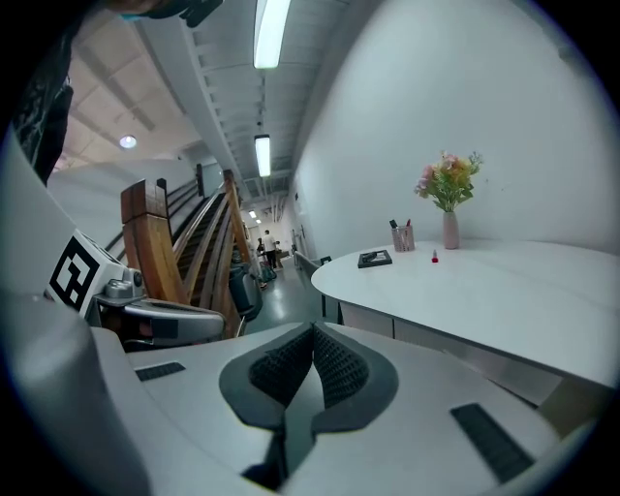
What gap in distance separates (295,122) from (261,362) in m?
2.779

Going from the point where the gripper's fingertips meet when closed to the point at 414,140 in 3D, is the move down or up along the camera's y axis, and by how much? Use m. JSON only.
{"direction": "up", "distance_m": 0.606}

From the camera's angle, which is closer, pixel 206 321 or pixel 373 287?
pixel 206 321

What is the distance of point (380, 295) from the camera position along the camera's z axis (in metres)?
0.293

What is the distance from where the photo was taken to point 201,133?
51.70 inches

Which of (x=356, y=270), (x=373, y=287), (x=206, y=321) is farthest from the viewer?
(x=356, y=270)

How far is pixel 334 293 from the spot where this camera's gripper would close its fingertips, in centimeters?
27.8

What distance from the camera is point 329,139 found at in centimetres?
133.7

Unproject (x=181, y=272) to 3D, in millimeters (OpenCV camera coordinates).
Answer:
(-913, 175, 820)

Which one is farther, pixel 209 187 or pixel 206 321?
pixel 209 187

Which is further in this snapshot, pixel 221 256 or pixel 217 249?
pixel 221 256

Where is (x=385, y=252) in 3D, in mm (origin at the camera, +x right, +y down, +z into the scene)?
(305, 19, 578)

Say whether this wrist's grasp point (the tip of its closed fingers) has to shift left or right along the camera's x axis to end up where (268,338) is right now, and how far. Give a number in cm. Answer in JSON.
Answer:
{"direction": "left", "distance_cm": 2.1}

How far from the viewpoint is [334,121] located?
45.10 inches

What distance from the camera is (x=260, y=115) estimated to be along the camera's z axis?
160.8 centimetres

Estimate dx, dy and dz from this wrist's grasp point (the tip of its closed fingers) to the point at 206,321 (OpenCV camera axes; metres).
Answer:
(-0.098, 0.020, 0.013)

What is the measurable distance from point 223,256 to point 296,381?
6.540ft

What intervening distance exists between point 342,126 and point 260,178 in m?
2.829

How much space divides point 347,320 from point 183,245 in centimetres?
99.9

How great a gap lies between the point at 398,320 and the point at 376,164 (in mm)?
1013

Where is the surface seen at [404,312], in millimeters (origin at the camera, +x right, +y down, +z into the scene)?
(158, 111, 216)

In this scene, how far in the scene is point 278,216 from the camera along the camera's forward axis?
15.178ft

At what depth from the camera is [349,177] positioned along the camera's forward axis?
124.4 cm

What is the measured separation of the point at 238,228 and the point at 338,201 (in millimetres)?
1900

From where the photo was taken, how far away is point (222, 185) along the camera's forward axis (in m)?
1.968

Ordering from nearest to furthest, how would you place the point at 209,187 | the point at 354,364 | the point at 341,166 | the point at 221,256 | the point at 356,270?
the point at 354,364 → the point at 356,270 → the point at 341,166 → the point at 221,256 → the point at 209,187

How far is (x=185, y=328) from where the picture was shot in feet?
0.335
